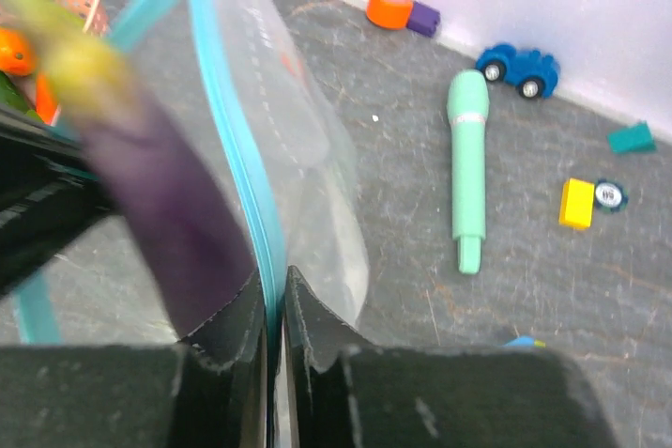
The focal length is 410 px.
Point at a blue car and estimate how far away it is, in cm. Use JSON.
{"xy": [524, 68], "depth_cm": 48.2}
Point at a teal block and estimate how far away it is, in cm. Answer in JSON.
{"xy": [629, 140], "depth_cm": 45.1}
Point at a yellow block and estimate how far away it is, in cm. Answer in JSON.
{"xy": [579, 190], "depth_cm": 43.3}
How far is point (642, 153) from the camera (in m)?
0.459
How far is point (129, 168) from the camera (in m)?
0.126
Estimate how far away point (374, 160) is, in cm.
47.4
